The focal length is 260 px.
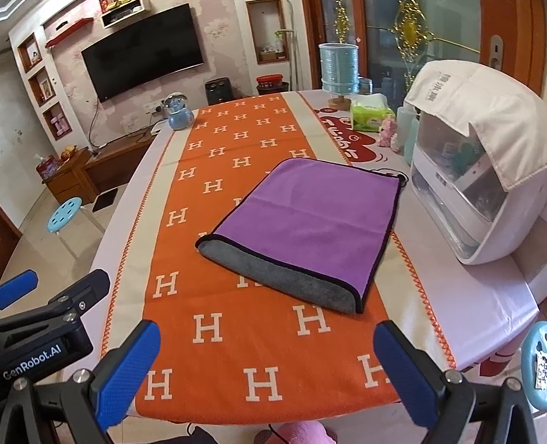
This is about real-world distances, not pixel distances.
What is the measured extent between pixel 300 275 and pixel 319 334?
3.56 inches

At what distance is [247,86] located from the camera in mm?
2147

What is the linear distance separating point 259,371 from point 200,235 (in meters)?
0.28

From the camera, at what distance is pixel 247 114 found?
914 mm

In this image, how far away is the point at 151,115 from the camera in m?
2.18

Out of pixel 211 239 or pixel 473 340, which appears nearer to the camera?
pixel 473 340

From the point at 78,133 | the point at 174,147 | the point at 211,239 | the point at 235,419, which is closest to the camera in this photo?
the point at 235,419

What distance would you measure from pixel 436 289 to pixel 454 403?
348 mm

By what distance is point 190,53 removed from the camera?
1.80 m

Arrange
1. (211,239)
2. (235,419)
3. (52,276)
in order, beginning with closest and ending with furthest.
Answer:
(235,419)
(211,239)
(52,276)

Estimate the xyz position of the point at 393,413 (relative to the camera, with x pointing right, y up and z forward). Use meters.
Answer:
(0.498, -0.755, 0.727)

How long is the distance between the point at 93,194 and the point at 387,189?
265.7 cm

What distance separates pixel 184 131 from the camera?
2.937 ft

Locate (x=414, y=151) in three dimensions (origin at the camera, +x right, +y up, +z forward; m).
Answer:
(0.278, 0.145, 0.437)

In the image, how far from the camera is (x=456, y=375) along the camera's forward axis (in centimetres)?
6.1

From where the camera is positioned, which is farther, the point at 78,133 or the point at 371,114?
the point at 78,133

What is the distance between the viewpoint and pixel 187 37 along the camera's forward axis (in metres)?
1.69

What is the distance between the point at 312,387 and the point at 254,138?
673 millimetres

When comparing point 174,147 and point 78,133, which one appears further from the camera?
point 78,133

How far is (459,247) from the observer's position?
0.36 metres

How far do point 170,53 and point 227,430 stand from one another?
266.0 centimetres

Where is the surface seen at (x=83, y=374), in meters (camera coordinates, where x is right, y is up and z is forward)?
(-0.069, -0.053, 0.060)

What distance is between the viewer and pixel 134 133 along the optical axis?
2.21m
